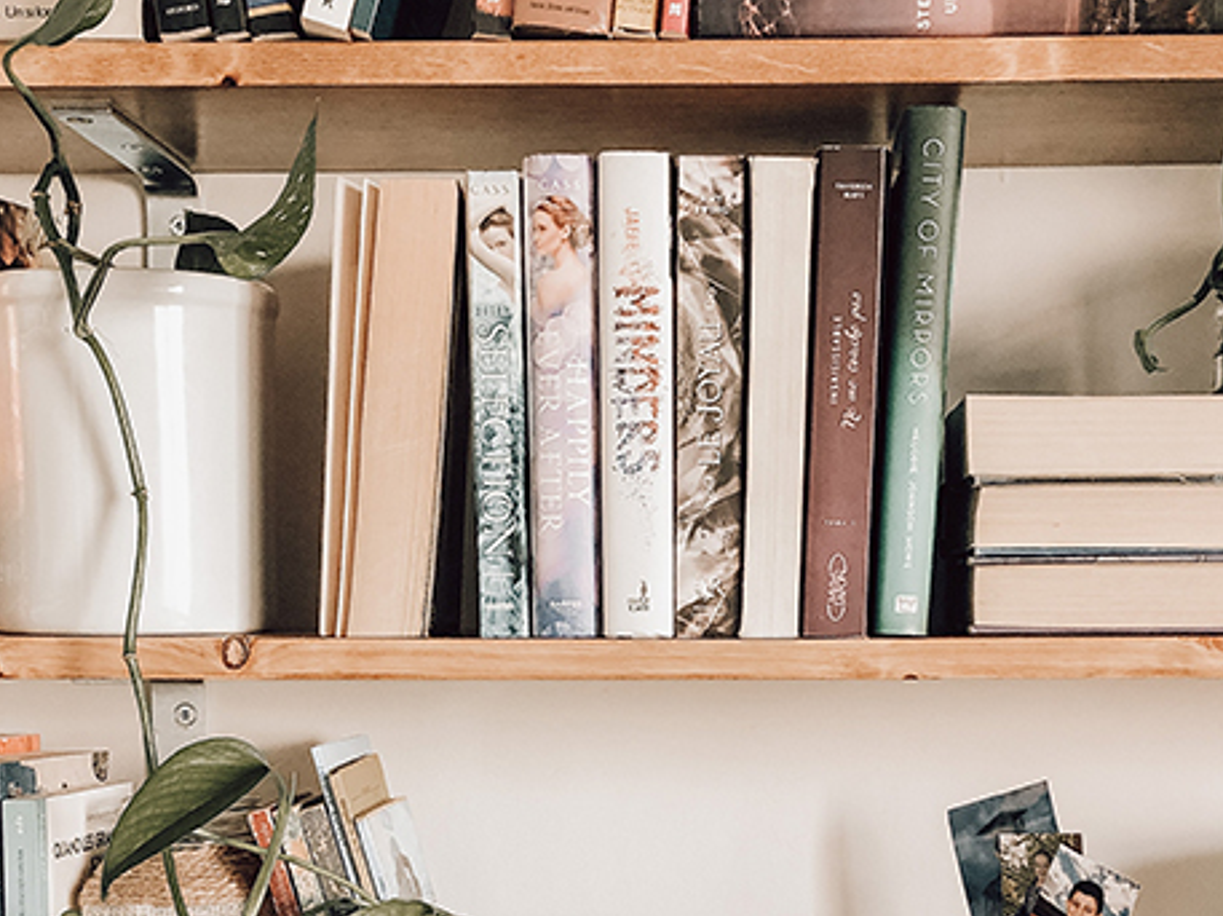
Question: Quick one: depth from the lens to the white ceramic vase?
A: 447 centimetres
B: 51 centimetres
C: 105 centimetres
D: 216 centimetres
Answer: C: 105 centimetres

